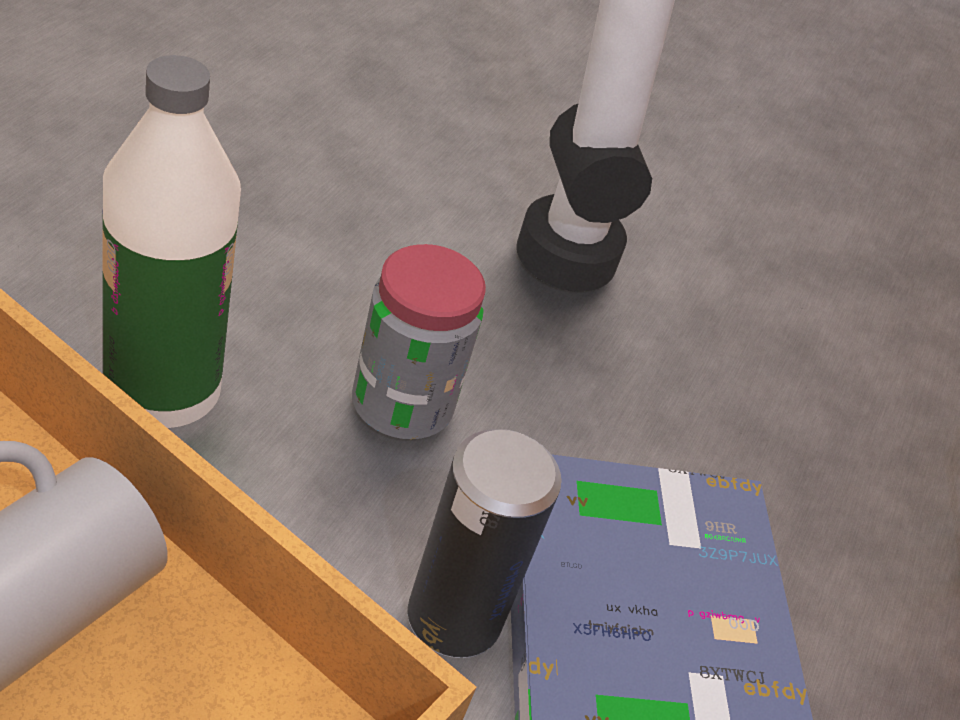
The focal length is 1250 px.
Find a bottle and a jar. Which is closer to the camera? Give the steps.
Bottle: pixel (169, 250), depth ≈ 63.8 cm
Jar: pixel (418, 341), depth ≈ 70.3 cm
Compare the depths: 63.8 < 70.3
Closer to the camera: bottle
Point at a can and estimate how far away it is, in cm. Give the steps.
Location: (482, 541)
Edge pixels: (432, 527), (530, 560)
Apparent span = sqrt((530 - 432)^2 + (560 - 527)^2) = 103 px
Actual span ≈ 5.1 cm
Depth = focal length * actual span / apparent span = 1250 * 5.1 / 103 = 61.9 cm
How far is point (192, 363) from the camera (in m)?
0.705
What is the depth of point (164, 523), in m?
0.675
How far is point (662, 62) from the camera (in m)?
1.149
